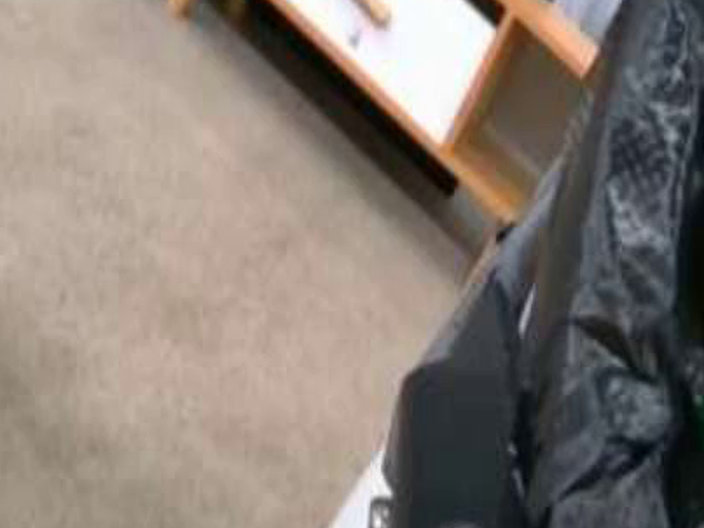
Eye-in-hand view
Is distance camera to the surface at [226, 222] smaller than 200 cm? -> Yes.
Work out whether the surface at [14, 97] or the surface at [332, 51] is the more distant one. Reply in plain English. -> Probably the surface at [332, 51].
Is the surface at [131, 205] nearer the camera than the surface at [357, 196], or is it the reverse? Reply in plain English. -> The surface at [131, 205] is nearer the lens.
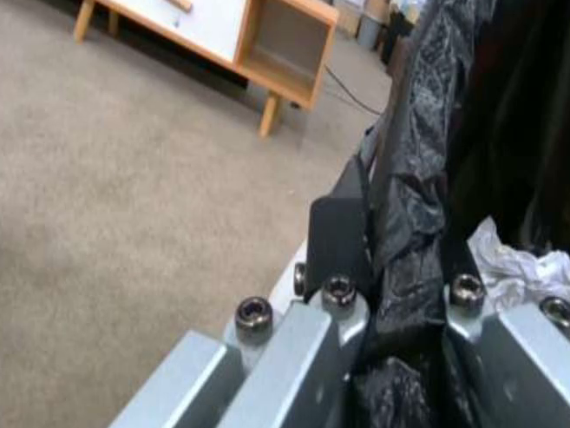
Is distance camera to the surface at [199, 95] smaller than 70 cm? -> No.
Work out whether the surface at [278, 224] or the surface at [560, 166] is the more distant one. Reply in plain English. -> Probably the surface at [278, 224].
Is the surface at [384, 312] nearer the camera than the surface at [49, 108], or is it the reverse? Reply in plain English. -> The surface at [384, 312] is nearer the lens.
